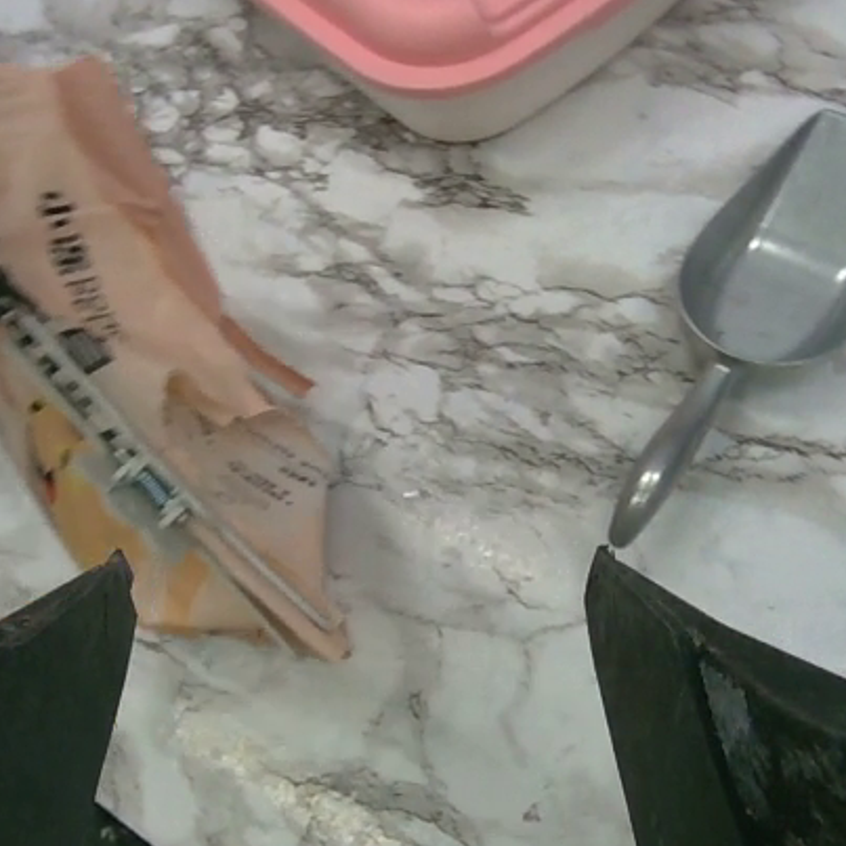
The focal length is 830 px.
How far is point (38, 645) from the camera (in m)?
0.109
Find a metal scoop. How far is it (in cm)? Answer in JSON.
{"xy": [786, 271], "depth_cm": 39.7}
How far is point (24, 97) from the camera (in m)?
0.298
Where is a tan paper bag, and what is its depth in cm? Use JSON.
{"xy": [34, 160], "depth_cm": 29.8}
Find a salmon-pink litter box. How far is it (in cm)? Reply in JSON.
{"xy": [462, 47], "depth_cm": 37.8}
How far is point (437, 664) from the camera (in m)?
0.388
